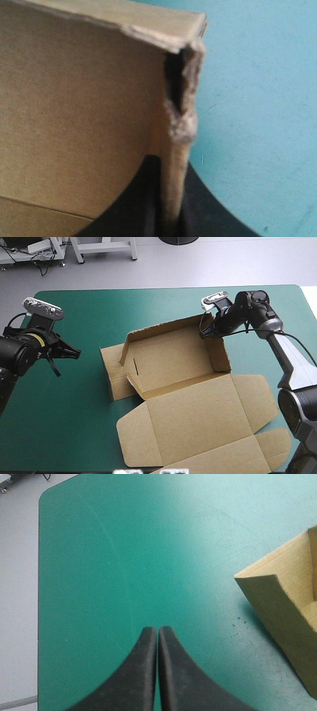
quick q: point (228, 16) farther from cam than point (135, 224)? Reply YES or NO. YES
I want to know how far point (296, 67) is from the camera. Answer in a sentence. From the viewpoint of this photo, point (296, 67) is 235mm away.
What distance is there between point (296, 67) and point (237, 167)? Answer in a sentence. Point (296, 67) and point (237, 167) are 98mm apart.
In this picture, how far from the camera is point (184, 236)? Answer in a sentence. Point (184, 236) is at a depth of 72mm.
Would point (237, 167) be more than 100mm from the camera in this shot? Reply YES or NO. YES
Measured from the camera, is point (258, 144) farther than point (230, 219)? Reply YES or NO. YES
